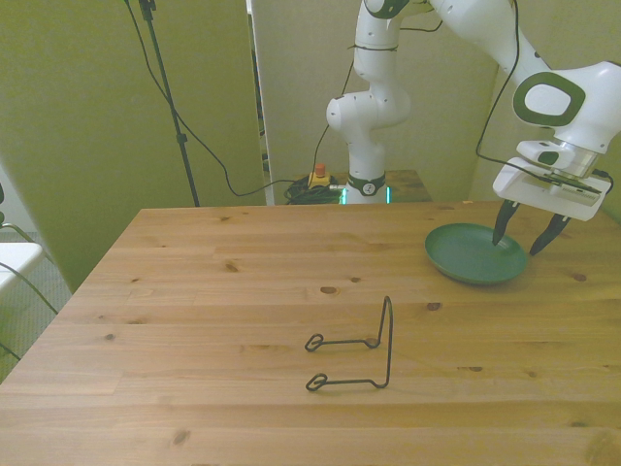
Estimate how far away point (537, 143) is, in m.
0.67
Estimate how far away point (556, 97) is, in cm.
62.4
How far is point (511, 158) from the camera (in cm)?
68.9
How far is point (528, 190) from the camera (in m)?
0.69
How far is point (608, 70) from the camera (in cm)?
59.1
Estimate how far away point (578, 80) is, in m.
0.62
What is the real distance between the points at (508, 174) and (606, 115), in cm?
16.2
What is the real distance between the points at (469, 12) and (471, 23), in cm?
2.2
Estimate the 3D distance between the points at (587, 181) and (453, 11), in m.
0.40
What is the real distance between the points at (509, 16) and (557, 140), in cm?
25.7
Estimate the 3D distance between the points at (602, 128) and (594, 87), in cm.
6.6
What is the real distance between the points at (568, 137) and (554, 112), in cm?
5.0
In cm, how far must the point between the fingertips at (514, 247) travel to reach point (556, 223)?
8.5
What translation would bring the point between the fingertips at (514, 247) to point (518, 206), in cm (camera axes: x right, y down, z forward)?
-2.2, -7.9, -5.3
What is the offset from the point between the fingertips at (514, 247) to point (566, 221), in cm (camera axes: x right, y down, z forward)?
7.6, -5.0, -4.2
